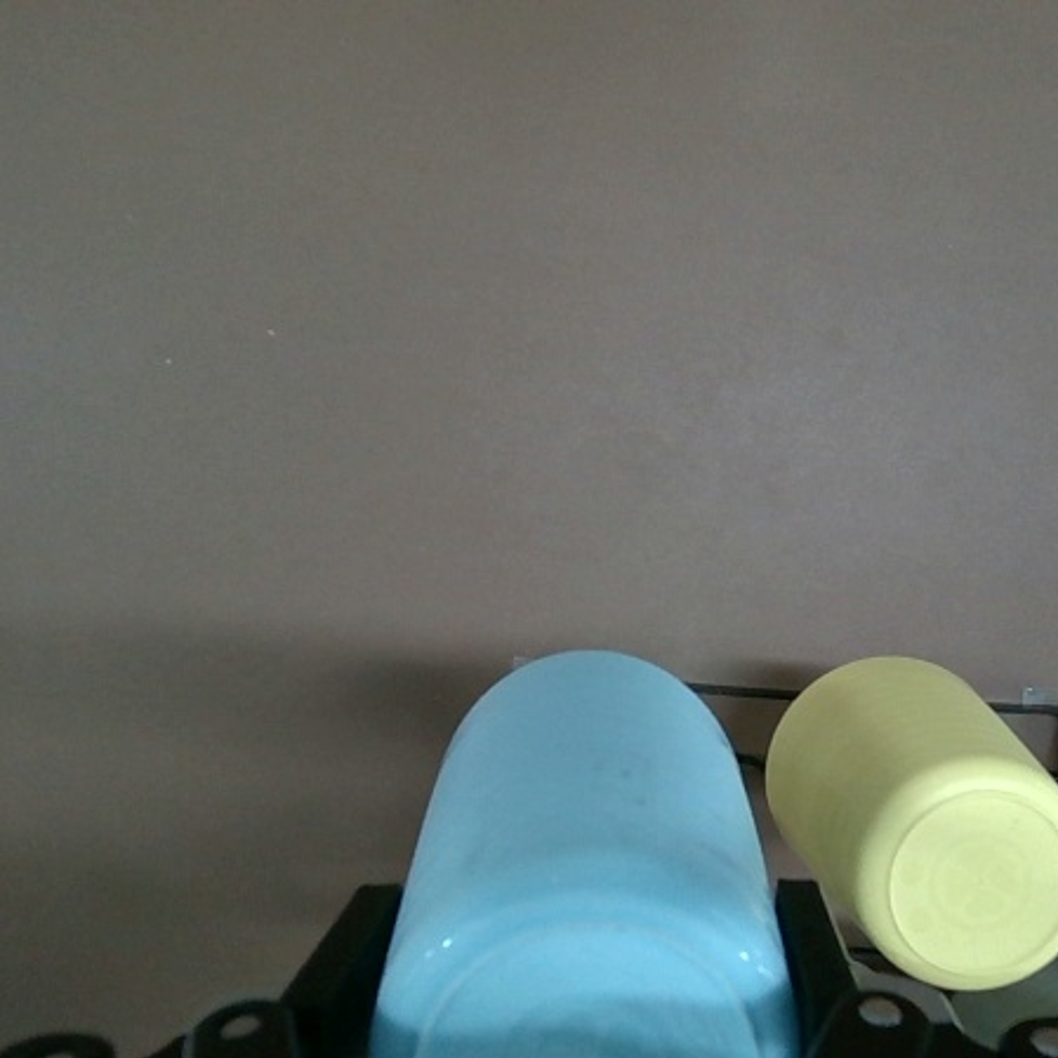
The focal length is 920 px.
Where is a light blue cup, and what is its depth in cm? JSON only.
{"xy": [585, 976], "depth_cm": 11.3}
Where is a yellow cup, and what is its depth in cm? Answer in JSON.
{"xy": [927, 818], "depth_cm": 21.7}
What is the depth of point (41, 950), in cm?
35.6
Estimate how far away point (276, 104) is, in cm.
34.6
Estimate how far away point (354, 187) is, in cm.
35.0
